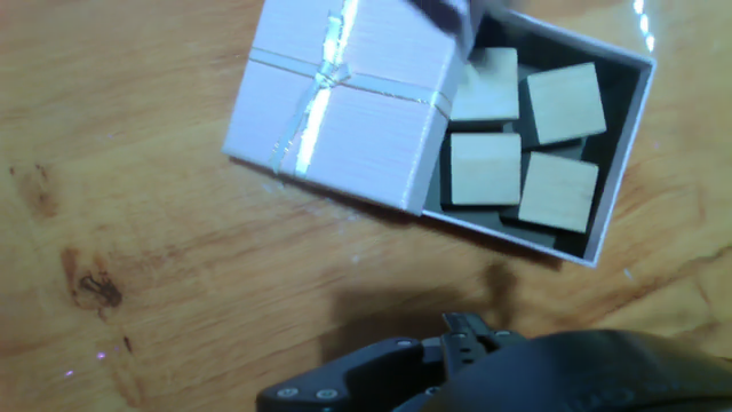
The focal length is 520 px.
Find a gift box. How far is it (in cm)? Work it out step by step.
Position in the image: (341, 124)
Opposite edges: (252, 49), (626, 162)
Size in pixels = sqrt((626 - 252)^2 + (162 - 49)^2) = 391 px
Real size ≈ 27.2 cm
Distance from the camera = focal length * real size / size in pixels = 520 * 27.2 / 391 = 36.2 cm
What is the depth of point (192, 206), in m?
0.405
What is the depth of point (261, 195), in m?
0.409
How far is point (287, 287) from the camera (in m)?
0.412
